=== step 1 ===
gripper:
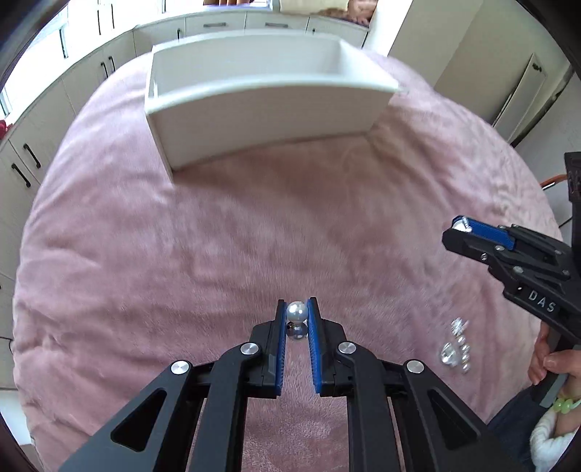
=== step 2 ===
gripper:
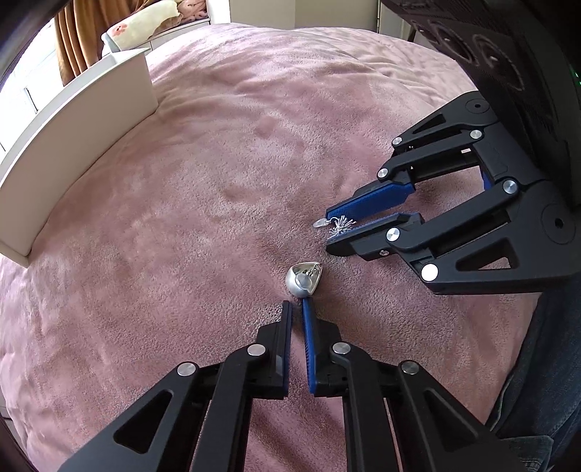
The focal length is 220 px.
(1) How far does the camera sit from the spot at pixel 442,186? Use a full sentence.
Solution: The distance between the lens and the spot at pixel 442,186 is 0.137 m.
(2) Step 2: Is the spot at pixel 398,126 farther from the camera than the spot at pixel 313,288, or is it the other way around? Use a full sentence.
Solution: Between the spot at pixel 398,126 and the spot at pixel 313,288, the greater distance from the camera belongs to the spot at pixel 398,126.
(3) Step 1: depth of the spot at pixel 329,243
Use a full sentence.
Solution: Measured from the camera, the spot at pixel 329,243 is 0.209 m away.
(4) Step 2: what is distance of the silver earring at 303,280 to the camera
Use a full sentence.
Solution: The image puts the silver earring at 303,280 at a depth of 0.118 m.
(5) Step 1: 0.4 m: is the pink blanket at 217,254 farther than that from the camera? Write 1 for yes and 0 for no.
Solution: 0
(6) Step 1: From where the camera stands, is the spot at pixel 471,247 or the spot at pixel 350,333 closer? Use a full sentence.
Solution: Measured from the camera, the closer of the spot at pixel 471,247 and the spot at pixel 350,333 is the spot at pixel 471,247.
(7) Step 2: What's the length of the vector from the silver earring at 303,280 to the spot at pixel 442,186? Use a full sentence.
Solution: The real-world distance between the silver earring at 303,280 and the spot at pixel 442,186 is approximately 0.127 m.
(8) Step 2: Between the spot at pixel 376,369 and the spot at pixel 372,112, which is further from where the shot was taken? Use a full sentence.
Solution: Between the spot at pixel 376,369 and the spot at pixel 372,112, the one that lies farther from the camera is the spot at pixel 372,112.
